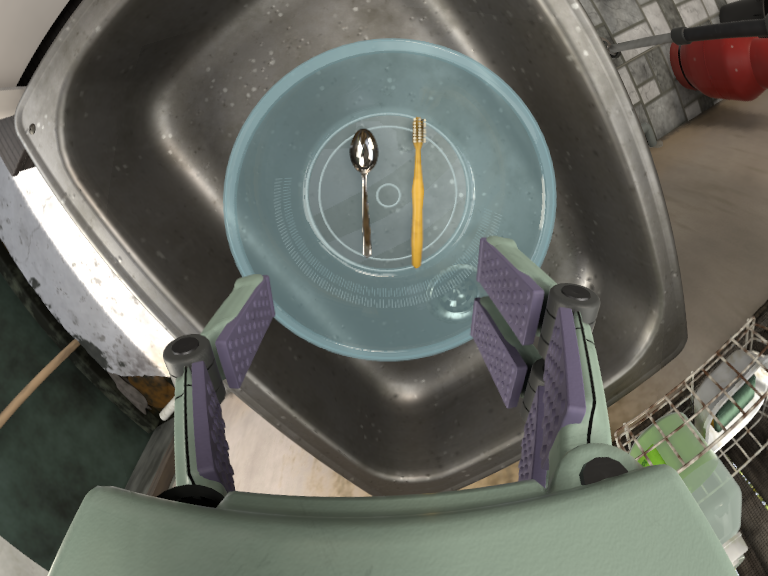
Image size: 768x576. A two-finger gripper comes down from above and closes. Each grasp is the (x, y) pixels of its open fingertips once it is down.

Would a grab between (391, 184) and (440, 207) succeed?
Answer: Yes

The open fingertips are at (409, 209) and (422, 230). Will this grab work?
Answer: No

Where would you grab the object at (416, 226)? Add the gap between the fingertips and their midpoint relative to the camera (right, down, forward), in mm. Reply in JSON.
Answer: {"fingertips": [[401, 194], [432, 194]], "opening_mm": 32, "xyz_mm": [35, -99, 367]}

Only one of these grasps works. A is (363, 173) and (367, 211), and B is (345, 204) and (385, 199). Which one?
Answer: B

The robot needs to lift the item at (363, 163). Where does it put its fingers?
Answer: [[352, 196], [378, 196]]

